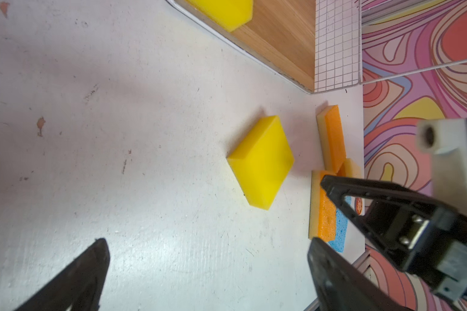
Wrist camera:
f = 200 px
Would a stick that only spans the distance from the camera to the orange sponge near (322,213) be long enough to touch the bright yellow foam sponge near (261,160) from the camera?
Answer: yes
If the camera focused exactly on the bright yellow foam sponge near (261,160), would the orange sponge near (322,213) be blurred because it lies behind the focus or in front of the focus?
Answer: behind the focus
